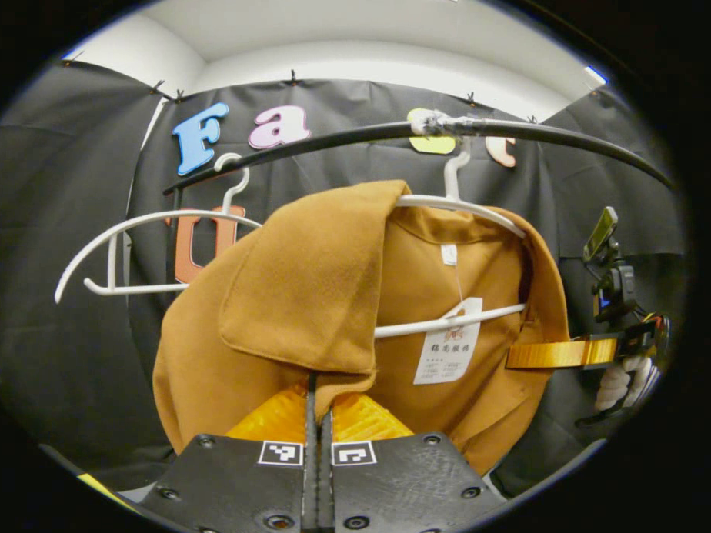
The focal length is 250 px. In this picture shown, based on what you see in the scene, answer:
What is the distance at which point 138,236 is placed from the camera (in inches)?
23.06

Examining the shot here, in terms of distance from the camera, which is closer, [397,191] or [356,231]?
[356,231]

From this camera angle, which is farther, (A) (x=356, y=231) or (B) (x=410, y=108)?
(B) (x=410, y=108)

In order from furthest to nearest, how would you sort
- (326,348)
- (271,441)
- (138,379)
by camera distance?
(138,379), (326,348), (271,441)

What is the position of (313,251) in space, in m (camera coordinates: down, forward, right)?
(-0.007, 0.104, -0.018)

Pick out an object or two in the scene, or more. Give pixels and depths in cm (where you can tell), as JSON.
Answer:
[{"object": "brown garment", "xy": [307, 295], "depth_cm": 10.1}, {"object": "rail", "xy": [522, 134]}]

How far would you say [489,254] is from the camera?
7.33 inches

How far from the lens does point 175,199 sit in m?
0.308

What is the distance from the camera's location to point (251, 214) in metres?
0.679

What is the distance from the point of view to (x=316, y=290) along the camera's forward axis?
102 millimetres

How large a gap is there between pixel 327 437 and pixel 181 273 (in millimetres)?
766

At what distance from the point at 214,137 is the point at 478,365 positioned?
3.104ft

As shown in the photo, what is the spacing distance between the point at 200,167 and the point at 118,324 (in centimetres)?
65.3

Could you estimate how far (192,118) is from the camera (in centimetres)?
62.1

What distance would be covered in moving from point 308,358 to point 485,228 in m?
0.181

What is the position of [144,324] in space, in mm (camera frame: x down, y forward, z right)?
(227, 600, -716)

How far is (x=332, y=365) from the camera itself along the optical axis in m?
0.098

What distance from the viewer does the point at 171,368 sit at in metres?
0.086
